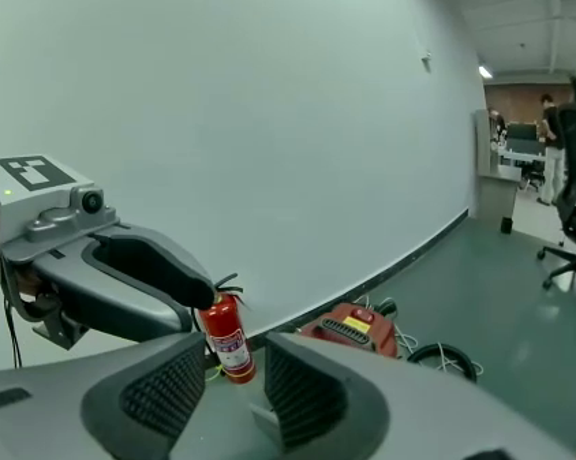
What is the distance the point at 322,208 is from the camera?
865 mm

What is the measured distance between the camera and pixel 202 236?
2.083ft

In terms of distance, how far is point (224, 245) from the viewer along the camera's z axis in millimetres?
683

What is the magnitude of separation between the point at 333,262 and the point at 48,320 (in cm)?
99.7

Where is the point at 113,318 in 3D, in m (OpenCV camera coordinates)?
(-0.086, 0.047, 0.075)

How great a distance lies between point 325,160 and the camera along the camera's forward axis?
0.813 meters

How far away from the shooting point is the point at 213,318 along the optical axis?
0.599 m

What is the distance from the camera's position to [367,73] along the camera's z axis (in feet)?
2.724

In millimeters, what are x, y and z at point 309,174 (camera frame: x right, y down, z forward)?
(84, -212, 788)

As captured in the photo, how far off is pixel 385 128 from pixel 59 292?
3.956ft

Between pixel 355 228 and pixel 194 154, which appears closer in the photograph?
pixel 194 154

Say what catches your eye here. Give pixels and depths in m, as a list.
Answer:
- fire extinguisher [227,339]: 0.631 m
- wall [272,90]: 0.631 m

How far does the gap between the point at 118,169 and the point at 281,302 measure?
0.813 m

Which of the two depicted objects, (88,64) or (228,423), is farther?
(228,423)

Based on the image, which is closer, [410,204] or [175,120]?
[175,120]

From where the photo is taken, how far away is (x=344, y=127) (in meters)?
0.826

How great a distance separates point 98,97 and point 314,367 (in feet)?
2.412

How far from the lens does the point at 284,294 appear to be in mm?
888
